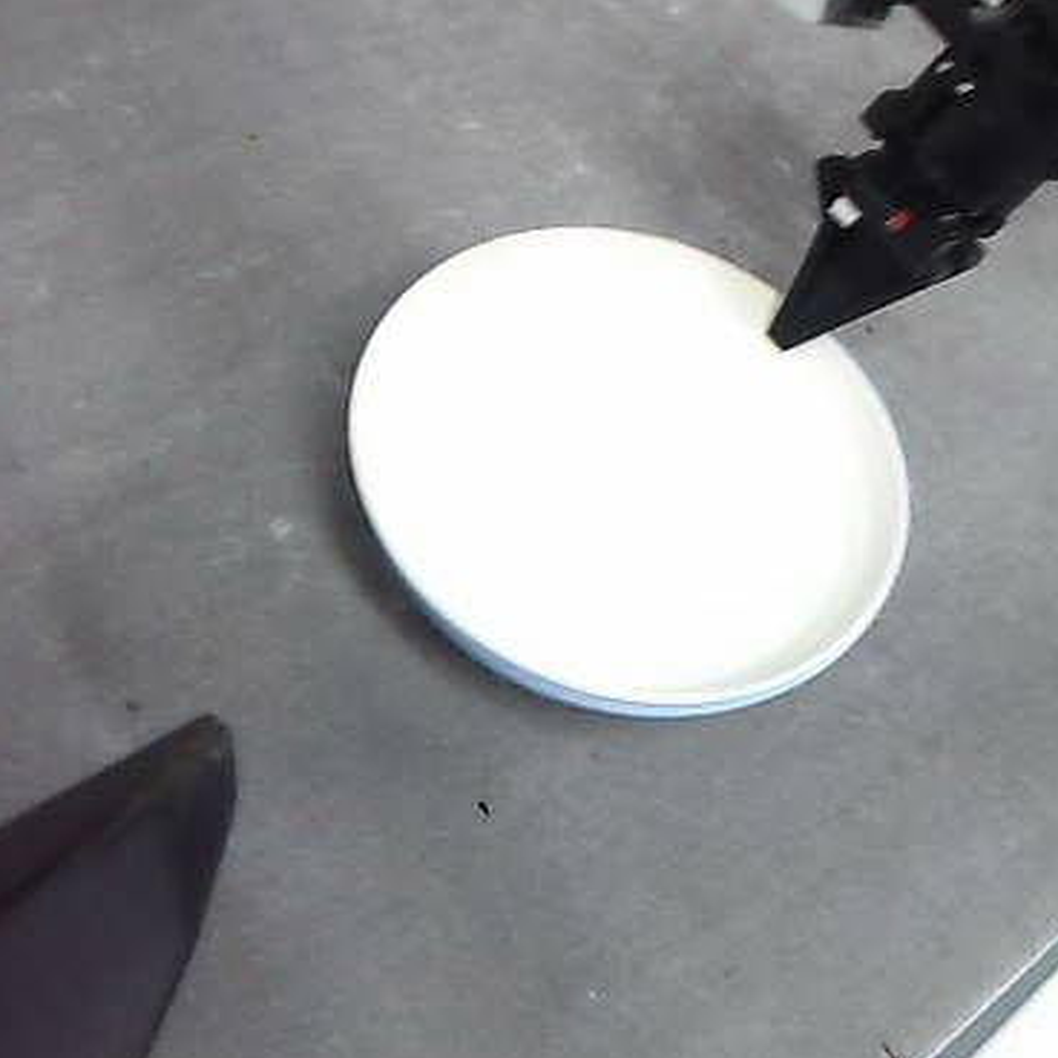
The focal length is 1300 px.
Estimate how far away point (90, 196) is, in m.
0.578
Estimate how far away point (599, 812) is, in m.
0.455
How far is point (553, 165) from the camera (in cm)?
65.4
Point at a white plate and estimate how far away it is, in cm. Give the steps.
Location: (639, 504)
Edge pixels: (369, 345), (881, 601)
Span in pixels = sqrt((881 - 369)**2 + (601 - 345)**2) = 572 px
Actual span ~ 21.9 cm
Distance = focal length * actual span / span in pixels = 1300 * 21.9 / 572 = 49.8 cm
